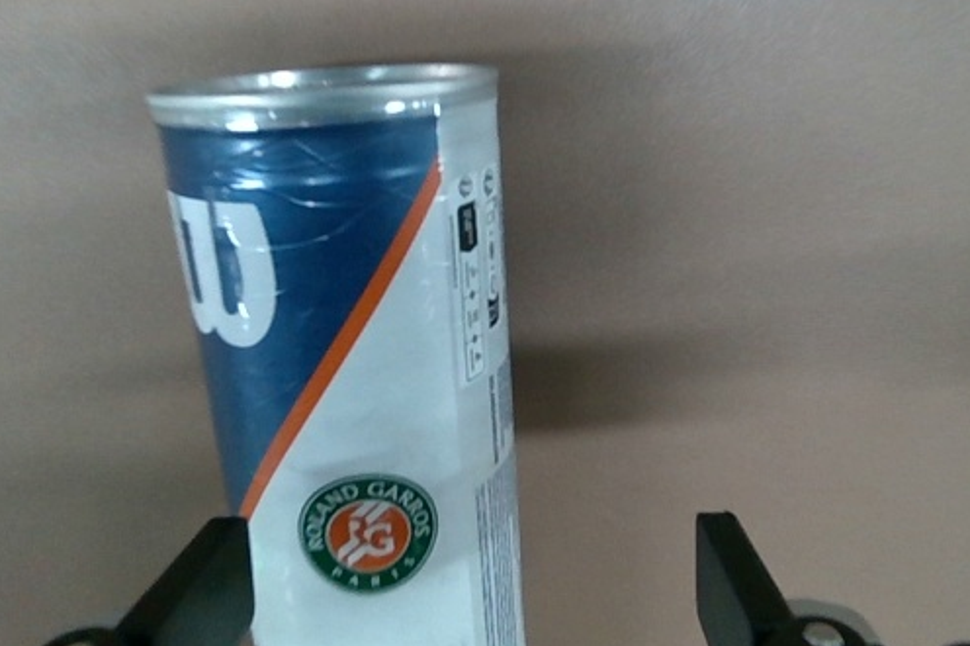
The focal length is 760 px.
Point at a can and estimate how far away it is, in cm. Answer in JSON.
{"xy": [376, 425], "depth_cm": 16.0}
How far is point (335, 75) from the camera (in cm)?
20.6
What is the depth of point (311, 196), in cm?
14.3
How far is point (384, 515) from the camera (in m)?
0.17
